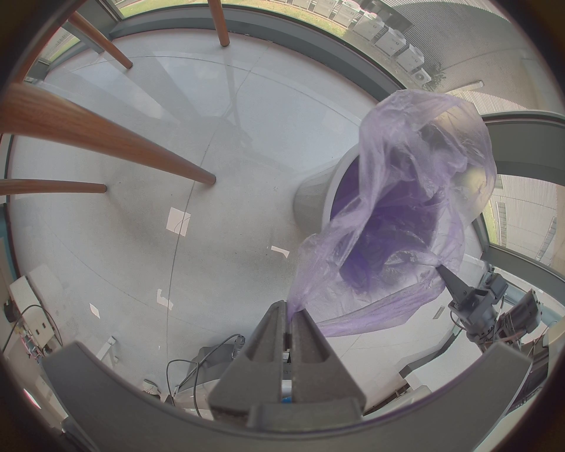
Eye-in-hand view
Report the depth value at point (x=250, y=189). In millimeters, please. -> approximately 361 millimeters
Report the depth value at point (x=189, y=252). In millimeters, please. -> approximately 371 millimeters
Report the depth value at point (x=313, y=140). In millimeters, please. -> approximately 356 millimeters
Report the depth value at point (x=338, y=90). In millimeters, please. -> approximately 328 millimeters
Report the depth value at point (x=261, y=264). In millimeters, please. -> approximately 408 millimeters
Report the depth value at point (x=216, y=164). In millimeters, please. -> approximately 336 millimeters
